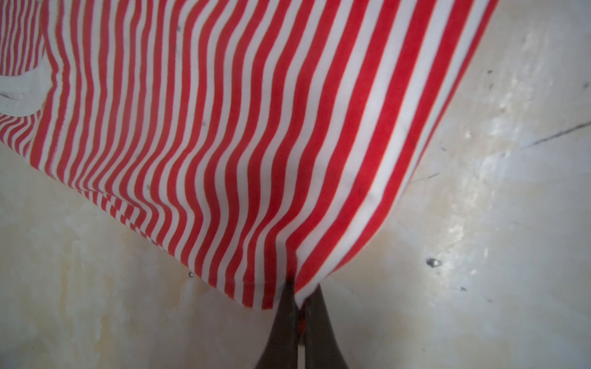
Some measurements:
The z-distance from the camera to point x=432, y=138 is eight centimetres.
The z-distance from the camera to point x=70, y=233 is fifteen centimetres.
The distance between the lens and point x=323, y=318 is seven centimetres.
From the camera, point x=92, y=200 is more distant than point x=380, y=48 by six centimetres.
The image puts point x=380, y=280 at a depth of nine centimetres.
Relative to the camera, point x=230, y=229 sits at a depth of ten centimetres.
